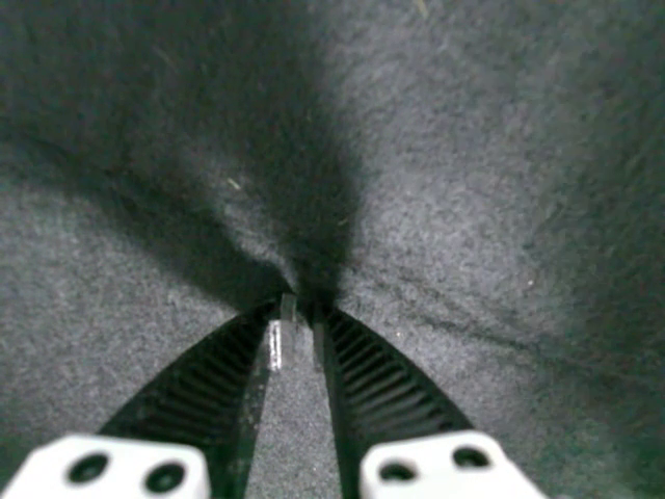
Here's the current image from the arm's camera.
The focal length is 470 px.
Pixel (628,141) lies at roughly 9.6 cm from the camera.
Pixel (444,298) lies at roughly 11.9 cm from the camera.
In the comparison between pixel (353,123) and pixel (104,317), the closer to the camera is pixel (353,123).
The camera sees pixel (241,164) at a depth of 10.3 cm.
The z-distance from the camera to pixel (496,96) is 9.2 cm.
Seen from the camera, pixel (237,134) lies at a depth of 9.9 cm.
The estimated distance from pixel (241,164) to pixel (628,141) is 8.1 cm.
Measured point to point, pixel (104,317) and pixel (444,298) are 9.2 cm apart.
